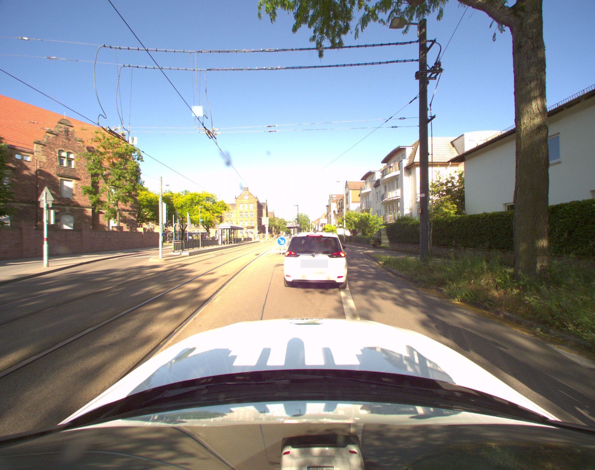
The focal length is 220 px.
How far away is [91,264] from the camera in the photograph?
1336 cm

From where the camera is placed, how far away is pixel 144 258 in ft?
50.9

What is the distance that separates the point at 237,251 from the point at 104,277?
13.1 meters

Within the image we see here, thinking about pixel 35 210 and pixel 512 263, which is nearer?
pixel 512 263

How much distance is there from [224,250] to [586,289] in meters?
25.0

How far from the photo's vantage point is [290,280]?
598 centimetres

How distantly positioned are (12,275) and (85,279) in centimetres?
338

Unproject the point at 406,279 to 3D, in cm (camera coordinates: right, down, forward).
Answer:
(365, 157, 771)

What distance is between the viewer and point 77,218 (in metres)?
31.5

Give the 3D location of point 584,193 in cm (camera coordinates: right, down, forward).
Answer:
(1260, -175, 990)

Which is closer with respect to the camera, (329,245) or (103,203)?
(329,245)

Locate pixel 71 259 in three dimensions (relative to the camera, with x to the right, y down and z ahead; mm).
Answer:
(-15896, 1738, 15345)

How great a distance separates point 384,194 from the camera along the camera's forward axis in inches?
1102

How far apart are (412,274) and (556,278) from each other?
332 cm

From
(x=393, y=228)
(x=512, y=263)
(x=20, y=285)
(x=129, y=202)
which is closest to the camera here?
(x=512, y=263)

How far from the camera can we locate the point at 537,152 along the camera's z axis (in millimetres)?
4436

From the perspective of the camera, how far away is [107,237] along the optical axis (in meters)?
23.3

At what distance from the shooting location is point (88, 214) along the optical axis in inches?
1281

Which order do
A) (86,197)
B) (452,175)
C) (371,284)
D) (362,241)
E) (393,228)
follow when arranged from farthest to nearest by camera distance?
1. (86,197)
2. (362,241)
3. (452,175)
4. (393,228)
5. (371,284)

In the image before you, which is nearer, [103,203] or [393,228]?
[393,228]

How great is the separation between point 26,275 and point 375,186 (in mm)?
34859

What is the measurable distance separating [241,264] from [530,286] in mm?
10660

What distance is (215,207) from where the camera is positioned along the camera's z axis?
185 feet
